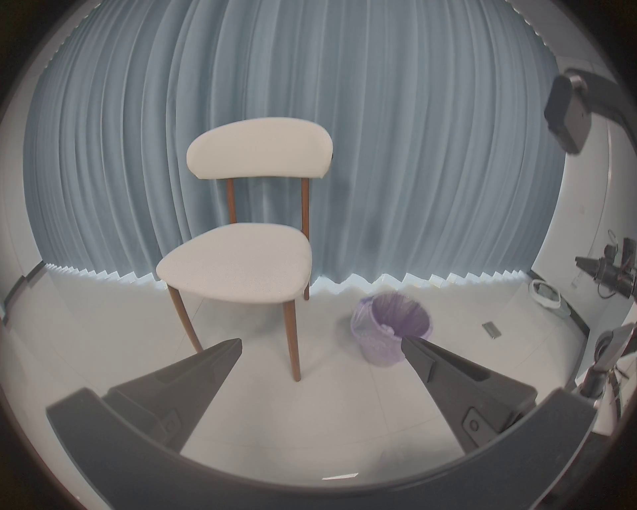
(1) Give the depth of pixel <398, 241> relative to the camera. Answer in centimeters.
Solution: Depth: 94.0 cm.
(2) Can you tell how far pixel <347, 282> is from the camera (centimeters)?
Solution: Looks like 103.0 cm.
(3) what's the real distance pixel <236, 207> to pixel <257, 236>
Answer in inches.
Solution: Just about 10.5 in.
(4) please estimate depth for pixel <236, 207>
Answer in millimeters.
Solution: Around 663 mm.
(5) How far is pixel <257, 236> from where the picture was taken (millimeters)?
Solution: It's roughly 507 mm from the lens.
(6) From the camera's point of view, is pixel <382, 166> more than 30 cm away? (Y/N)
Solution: Y.
